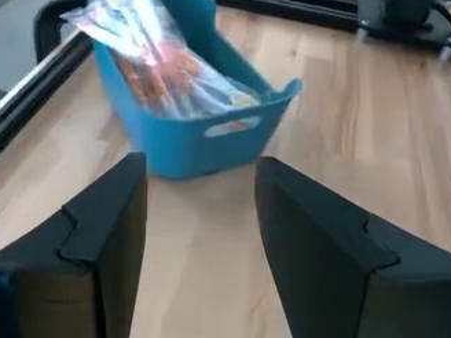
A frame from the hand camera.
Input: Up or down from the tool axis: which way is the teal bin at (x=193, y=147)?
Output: down
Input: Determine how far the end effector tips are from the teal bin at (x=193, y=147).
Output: 9.8 inches
